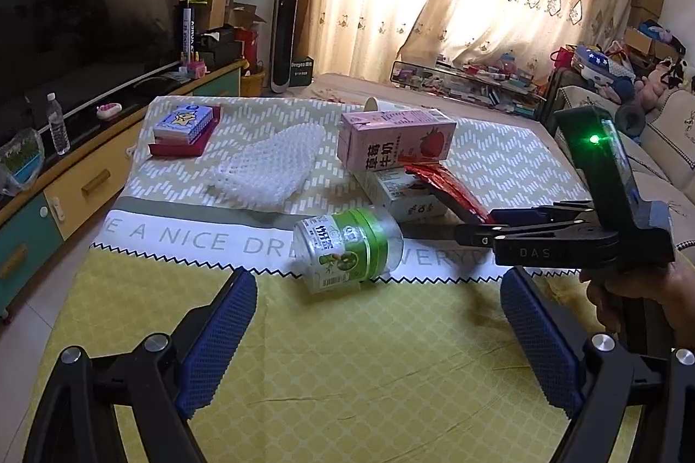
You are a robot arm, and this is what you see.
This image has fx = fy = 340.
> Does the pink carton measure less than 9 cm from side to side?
yes
